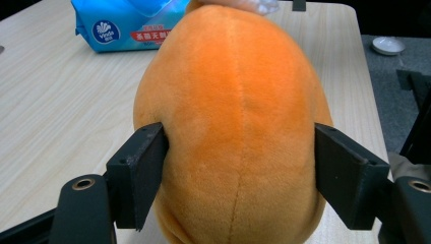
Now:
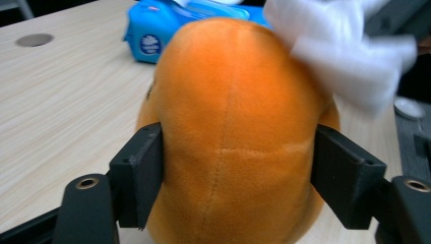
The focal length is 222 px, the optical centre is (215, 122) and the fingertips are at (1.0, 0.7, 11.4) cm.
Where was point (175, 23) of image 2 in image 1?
[125, 4]
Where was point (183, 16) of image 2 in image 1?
out of view
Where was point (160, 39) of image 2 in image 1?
[113, 23]
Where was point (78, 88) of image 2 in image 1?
[43, 93]
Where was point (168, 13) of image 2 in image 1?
out of view
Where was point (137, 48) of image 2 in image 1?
[93, 38]
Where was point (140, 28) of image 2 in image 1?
[90, 17]
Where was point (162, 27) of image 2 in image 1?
[112, 11]
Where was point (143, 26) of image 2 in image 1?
[93, 14]
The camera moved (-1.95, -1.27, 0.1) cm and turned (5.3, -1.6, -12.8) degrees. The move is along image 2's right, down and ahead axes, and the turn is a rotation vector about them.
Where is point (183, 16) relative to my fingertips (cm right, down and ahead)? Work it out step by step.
In image 1: out of view, so can't triangulate
Depth by eye ≈ 27.8 cm
Right of the camera = (x − centre x) × depth / focal length = (183 − 215) × 27.8 / 222 = -4.0 cm
Down from the camera = (y − centre y) × depth / focal length = (16 − 122) × 27.8 / 222 = -13.3 cm
Offset = (right, down, depth) − fingertips = (-4.0, -13.3, 27.8) − (1.0, 0.7, 11.4) = (-5.0, -14.0, 16.4) cm
Between the fingers? no
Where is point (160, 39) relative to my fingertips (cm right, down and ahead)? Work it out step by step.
In image 1: (113, 23)
Lens distortion: small
With the camera's turn undone = (113, 23) rotated by (-5.3, 1.6, 12.8) degrees = (145, 29)
Parallax in x = 145 − 160 = -15 px
Pixels from centre = 145 − 215 = -70 px
Depth = (focal length × move right − pixels from centre × move ahead) / parallax = (222 × (-1.95) − (-70) × 0.1) / (-15) = (-432.9 − (-7)) / (-15) = -425.9 / (-15) = 28.4 cm
Right of the camera ≈ -7.2 cm
Down from the camera ≈ -10.7 cm
Offset = (right, down, depth) − fingertips = (-7.2, -10.7, 28.4) − (1.0, 0.7, 11.4) = (-8.2, -11.4, 17.0) cm
Between the fingers? no
